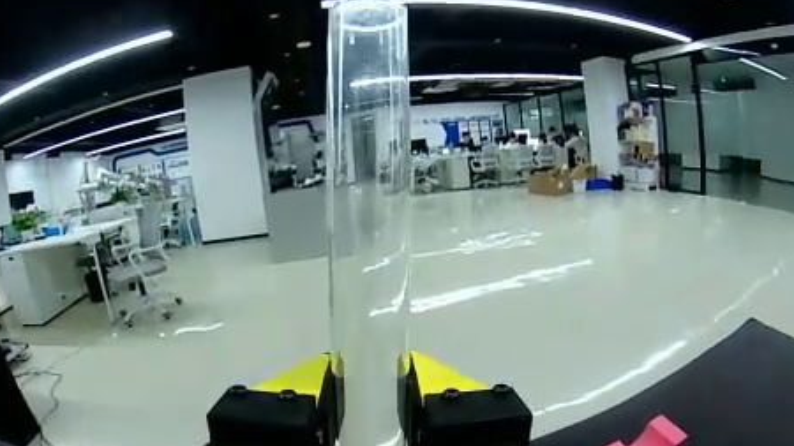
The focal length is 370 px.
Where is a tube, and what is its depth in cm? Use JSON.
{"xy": [366, 103], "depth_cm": 8.9}
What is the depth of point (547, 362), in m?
1.691
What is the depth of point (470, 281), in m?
2.819
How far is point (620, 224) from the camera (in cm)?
376.9
